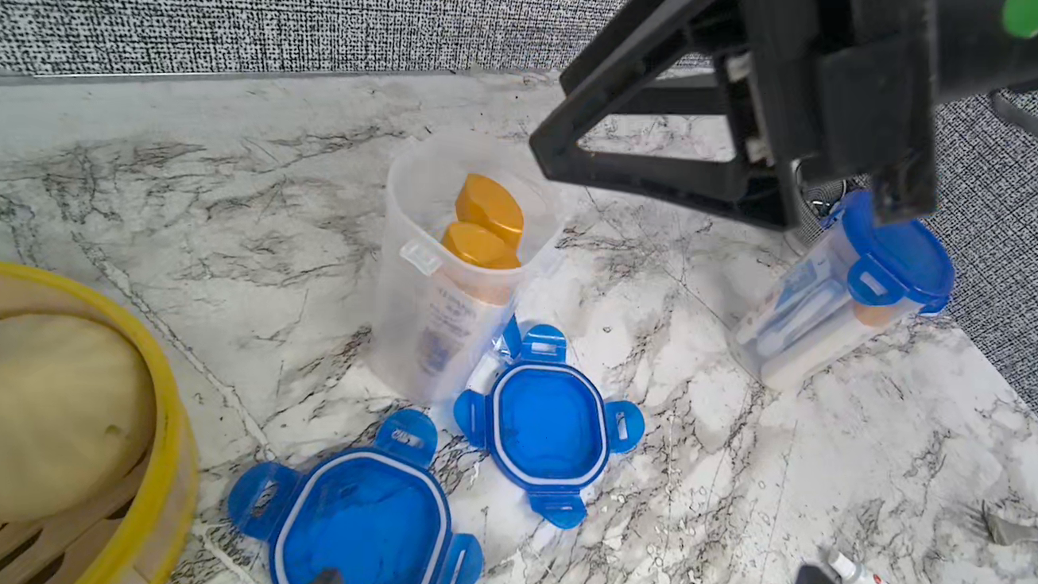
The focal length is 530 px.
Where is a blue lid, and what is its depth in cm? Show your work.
Location: (904, 266)
Edge pixels: (846, 236), (949, 296)
Apparent span = √((949 − 846)² + (296 − 236)²) = 119 px
Real span ≈ 7.2 cm
Distance = focal length × real span / apparent span = 530 × 7.2 / 119 = 32.1 cm
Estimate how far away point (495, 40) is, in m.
0.54
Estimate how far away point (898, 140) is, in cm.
11.8
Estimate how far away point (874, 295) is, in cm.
33.7
